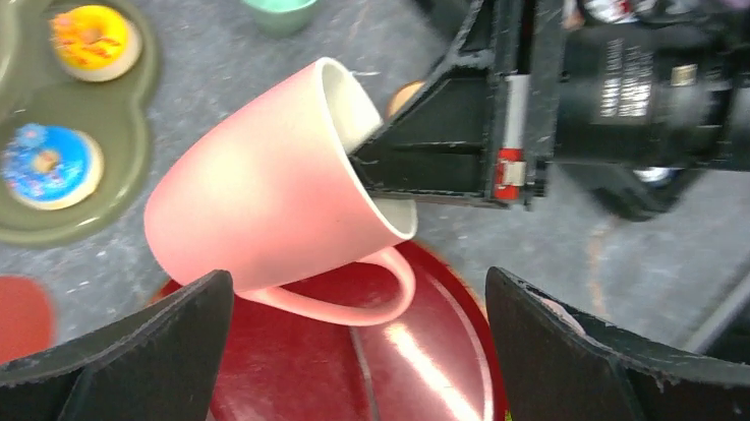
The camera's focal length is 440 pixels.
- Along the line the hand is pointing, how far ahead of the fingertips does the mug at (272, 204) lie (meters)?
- 0.028 m
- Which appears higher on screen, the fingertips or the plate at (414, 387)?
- The fingertips
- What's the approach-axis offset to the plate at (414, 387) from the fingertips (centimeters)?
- 4.2 cm
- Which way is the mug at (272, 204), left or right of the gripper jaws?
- Left
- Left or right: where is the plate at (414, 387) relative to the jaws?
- Right
